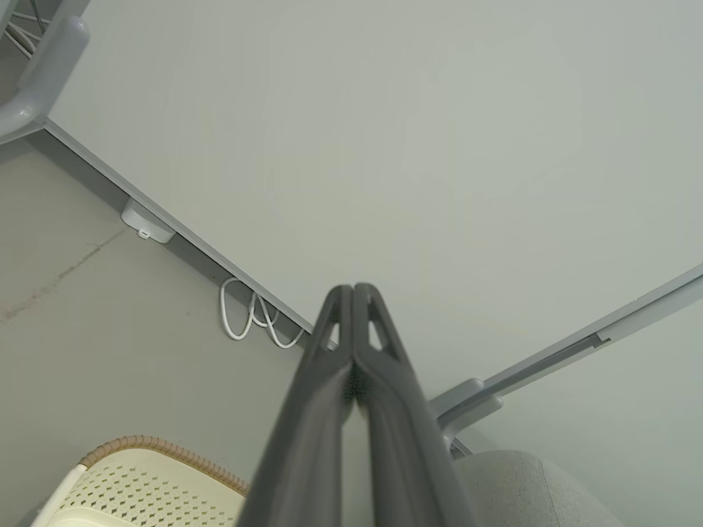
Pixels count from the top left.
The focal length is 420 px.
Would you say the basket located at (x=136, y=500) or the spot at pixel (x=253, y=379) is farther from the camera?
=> The more distant is the spot at pixel (x=253, y=379).
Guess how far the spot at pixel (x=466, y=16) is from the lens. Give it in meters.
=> That's 0.544 m.
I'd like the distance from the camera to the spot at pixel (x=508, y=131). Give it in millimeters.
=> Somewhere near 619 mm.
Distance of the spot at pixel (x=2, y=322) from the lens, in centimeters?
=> I'd say 51.5 cm.
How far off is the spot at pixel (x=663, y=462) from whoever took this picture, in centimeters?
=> I'd say 98.2 cm.
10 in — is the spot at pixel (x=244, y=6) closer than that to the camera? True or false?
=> False
